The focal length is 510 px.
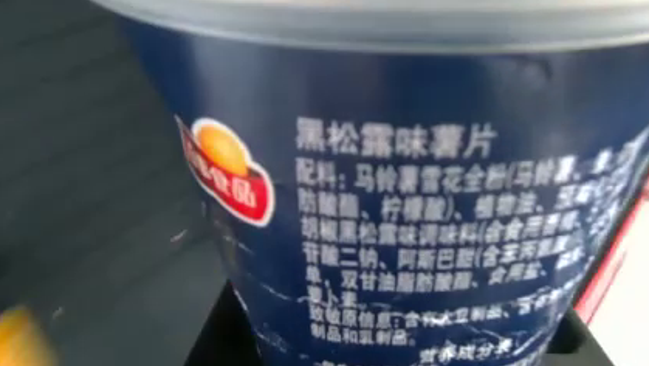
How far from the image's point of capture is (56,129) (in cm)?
29.6

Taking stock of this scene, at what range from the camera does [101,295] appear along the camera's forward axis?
14.75 inches

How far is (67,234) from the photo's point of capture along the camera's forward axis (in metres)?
0.33

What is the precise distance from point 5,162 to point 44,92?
43 mm

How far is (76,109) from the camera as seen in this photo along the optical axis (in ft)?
0.98

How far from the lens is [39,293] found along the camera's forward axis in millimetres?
330

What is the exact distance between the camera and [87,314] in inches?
14.55

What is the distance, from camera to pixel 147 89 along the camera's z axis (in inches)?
13.20

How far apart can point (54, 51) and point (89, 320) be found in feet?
0.65

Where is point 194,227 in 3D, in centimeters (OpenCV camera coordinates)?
(-11.0, 3.8, 43.2)

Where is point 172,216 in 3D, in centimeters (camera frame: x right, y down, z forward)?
(-12.0, 2.7, 40.5)

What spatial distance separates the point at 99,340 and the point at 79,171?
0.13 metres

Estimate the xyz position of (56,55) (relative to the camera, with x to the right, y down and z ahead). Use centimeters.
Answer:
(-14.3, -6.8, 27.8)

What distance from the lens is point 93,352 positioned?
35.2 centimetres

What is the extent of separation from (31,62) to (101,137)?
2.51 inches

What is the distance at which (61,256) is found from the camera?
13.08 inches
